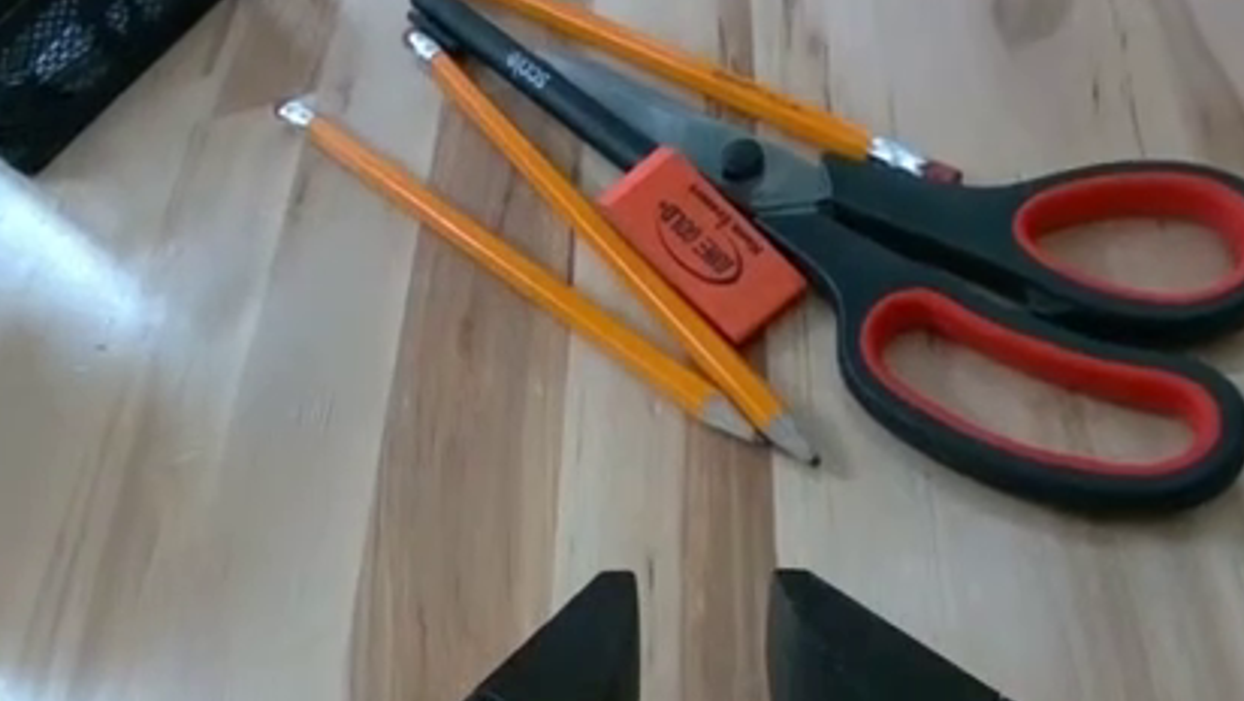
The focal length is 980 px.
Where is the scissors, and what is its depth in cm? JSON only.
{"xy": [916, 249], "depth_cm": 19.7}
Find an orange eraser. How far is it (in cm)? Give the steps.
Location: (695, 237)
Edge pixels: (668, 279), (734, 213)
Apparent span = √((734 − 668)² + (279 − 213)²) = 93 px
Real span ≈ 2.0 cm
Distance = focal length × real span / apparent span = 980 × 2.0 / 93 = 21.1 cm
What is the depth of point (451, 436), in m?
0.22
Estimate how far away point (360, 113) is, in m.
0.28
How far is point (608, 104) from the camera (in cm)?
24.9
